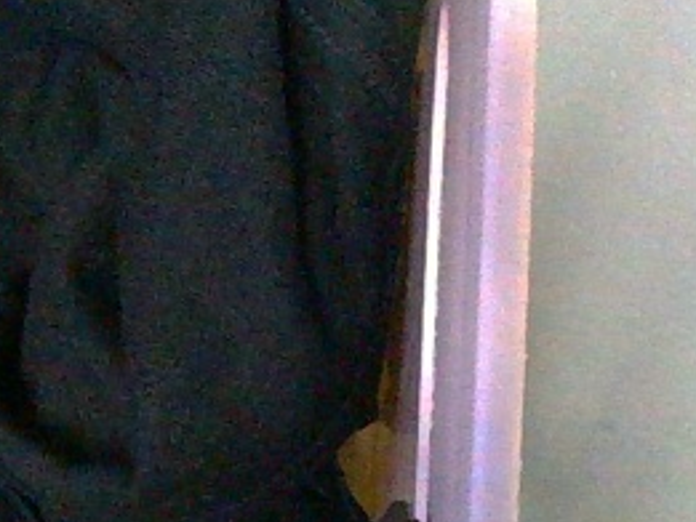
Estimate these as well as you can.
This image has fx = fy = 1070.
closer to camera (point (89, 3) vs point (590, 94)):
point (89, 3)
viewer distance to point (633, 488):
33.5 cm
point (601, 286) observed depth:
34.3 cm
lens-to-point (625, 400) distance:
33.8 cm
